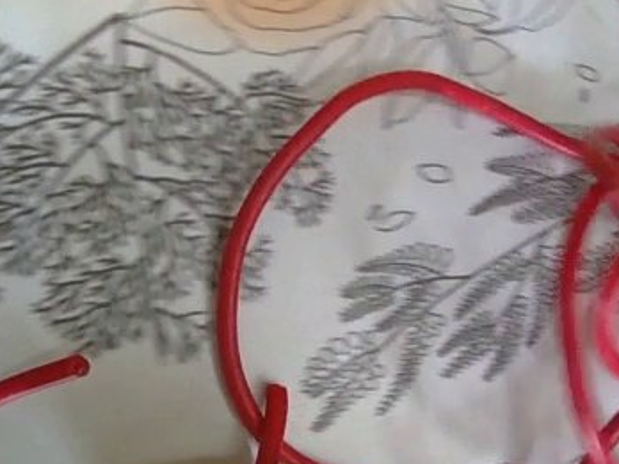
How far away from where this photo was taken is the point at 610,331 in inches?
4.70

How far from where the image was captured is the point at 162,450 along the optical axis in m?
0.092

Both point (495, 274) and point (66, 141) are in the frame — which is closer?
point (66, 141)

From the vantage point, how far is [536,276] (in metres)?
0.115

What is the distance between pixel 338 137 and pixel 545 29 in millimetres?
43

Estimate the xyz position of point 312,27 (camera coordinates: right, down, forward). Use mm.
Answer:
(0, -30, 104)

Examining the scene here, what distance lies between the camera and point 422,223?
0.356ft

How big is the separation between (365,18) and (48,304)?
63mm

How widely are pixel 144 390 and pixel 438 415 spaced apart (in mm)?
45

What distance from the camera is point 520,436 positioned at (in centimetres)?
11.2

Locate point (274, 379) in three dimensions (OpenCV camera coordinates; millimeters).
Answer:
(-5, 21, 98)

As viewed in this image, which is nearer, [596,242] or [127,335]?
[127,335]

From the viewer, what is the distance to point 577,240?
0.119 meters

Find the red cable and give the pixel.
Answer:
(271,440)

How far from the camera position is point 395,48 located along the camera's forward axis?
0.109 meters

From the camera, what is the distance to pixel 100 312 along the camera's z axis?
0.090m

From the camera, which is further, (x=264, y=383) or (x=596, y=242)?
(x=596, y=242)
